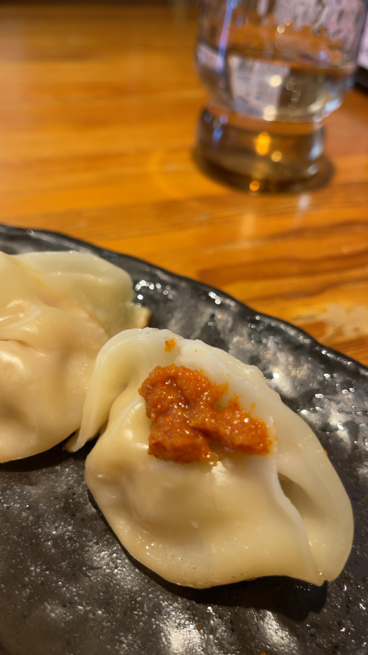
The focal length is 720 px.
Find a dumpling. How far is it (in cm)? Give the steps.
Location: (212, 485)
Opposite edges: (96, 367), (334, 578)
Apparent size = sqrt((334 - 96)**2 + (578 - 367)**2) = 318 px
True size ~ 6.6 cm
Distance = focal length * true size / apparent size = 720 * 6.6 / 318 = 14.9 cm
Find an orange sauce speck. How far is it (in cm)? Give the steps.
Location: (196, 418)
Opposite edges: (139, 390), (267, 452)
Apparent size = sqrt((267 - 139)**2 + (452 - 390)**2) = 142 px
True size ~ 2.9 cm
Distance = focal length * true size / apparent size = 720 * 2.9 / 142 = 14.7 cm
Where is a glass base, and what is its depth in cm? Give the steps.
Location: (260, 149)
Opposite edges: (197, 135), (320, 162)
Apparent size = sqrt((320 - 197)**2 + (162 - 135)**2) = 126 px
True size ~ 5.1 cm
Distance = focal length * true size / apparent size = 720 * 5.1 / 126 = 29.1 cm
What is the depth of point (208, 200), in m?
0.290
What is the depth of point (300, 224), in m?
0.279
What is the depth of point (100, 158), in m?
0.313
